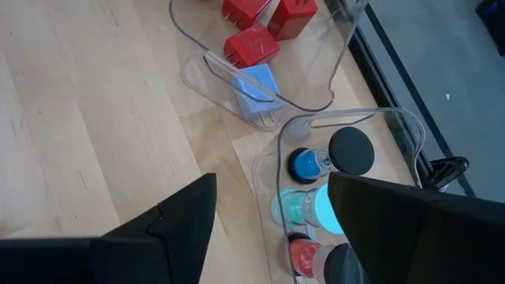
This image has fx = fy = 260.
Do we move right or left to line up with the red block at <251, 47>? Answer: left
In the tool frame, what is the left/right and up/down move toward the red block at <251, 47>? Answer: 1.1cm to the left and 5.2cm up
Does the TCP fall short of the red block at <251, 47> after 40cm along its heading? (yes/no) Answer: no
